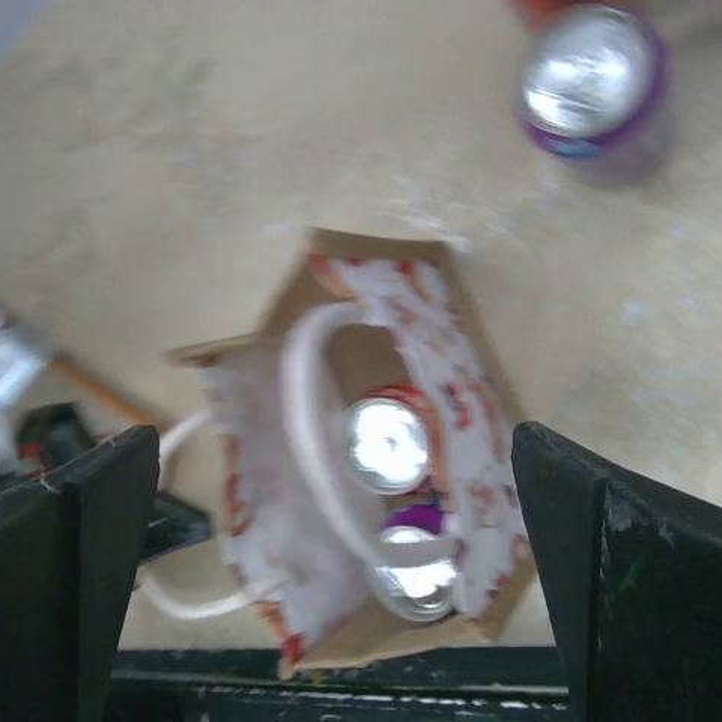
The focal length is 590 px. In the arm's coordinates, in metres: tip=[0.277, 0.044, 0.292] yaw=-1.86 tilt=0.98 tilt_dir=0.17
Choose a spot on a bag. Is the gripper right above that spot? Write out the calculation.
Bag: at (370, 312)
Where the gripper would land: (576, 373)
Error right in the picture ≈ -0.063 m
Error up in the picture ≈ 0.036 m
Picture right, in the arm's axes = (cos(yaw), sin(yaw)) = (cos(-1.86), sin(-1.86)) = (-0.285, -0.958)
Picture up, in the arm's axes = (-sin(yaw), cos(yaw)) = (0.958, -0.285)
Move = error right * picture right + error up * picture up = -0.063 * (-0.285, -0.958) + 0.036 * (0.958, -0.285) = (0.052, 0.050) m
New position = tip + move = (0.277, 0.044) + (0.052, 0.050) = (0.329, 0.094) m
Distance to move = sqrt(0.052^2 + 0.050^2) = 0.072 m
Lined up (within 0.02 m)? 0.072 >= 0.02, so no
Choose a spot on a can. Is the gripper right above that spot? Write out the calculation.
Can: at (594, 109)
Where the gripper would land: (576, 373)
Error right in the picture ≈ 0.031 m
Error up in the picture ≈ 0.123 m
Picture right, in the arm's axes = (cos(yaw), sin(yaw)) = (cos(-1.86), sin(-1.86)) = (-0.285, -0.958)
Picture up, in the arm's axes = (-sin(yaw), cos(yaw)) = (0.958, -0.285)
Move = error right * picture right + error up * picture up = 0.031 * (-0.285, -0.958) + 0.123 * (0.958, -0.285) = (0.109, -0.065) m
New position = tip + move = (0.277, 0.044) + (0.109, -0.065) = (0.386, -0.021) m
Distance to move = sqrt(0.109^2 + (-0.065)^2) = 0.127 m
Lined up (within 0.02 m)? 0.127 >= 0.02, so no
